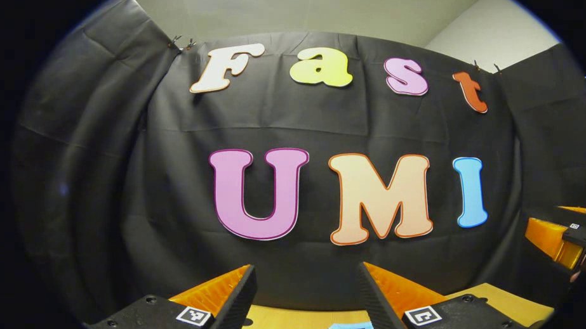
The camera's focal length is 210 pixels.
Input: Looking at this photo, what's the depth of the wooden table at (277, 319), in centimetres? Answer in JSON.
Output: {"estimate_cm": 45.2}
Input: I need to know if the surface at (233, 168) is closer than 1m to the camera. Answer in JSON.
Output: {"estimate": true}
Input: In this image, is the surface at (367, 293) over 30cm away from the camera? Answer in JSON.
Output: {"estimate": false}
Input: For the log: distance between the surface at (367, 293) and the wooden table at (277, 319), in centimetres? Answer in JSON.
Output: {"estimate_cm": 57.2}
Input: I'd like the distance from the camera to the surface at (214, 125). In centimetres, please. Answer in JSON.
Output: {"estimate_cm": 65.4}
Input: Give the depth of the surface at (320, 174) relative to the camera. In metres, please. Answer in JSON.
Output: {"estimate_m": 0.572}
